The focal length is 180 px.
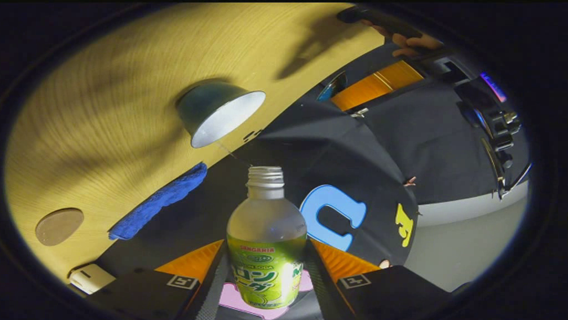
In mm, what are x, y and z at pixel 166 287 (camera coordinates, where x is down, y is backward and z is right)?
(66, -46, -53)

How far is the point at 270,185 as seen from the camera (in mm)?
117

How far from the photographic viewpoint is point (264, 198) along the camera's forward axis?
0.377ft

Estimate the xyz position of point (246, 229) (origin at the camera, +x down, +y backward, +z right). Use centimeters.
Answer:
(4.9, -10.1, -2.3)

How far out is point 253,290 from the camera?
9.7 centimetres

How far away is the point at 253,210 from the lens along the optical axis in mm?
109

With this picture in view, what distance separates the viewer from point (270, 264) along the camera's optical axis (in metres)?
0.095

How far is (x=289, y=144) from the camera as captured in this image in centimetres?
61.0

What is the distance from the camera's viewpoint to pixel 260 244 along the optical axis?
0.096m

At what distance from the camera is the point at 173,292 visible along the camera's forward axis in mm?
44

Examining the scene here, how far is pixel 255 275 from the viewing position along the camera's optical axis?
0.314ft
